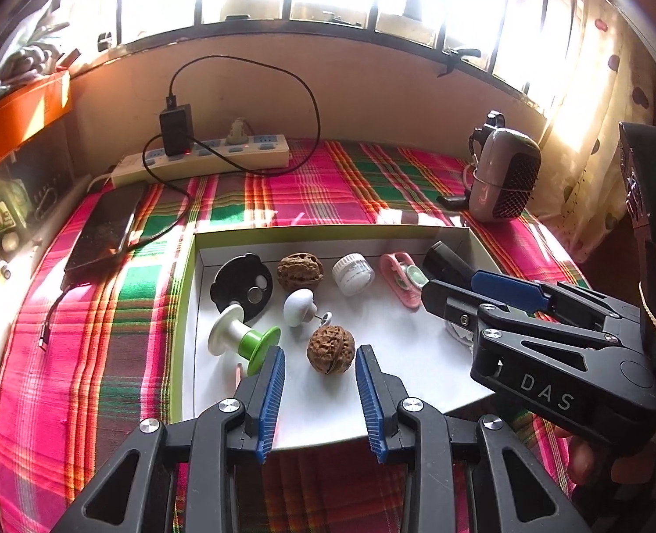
Prompt: Find the distance between pixel (435, 187) and the camera. I need it in centimeters.
Response: 37.6 cm from the camera.

Prompt: When you look at this picture and think about how far things are from the camera, which would you say is nearer, pixel (436, 245) or pixel (344, 143)?
Response: pixel (436, 245)

Prompt: What's the distance from my viewpoint to pixel (176, 360), in centimeters?
Response: The depth is 11.8 cm.

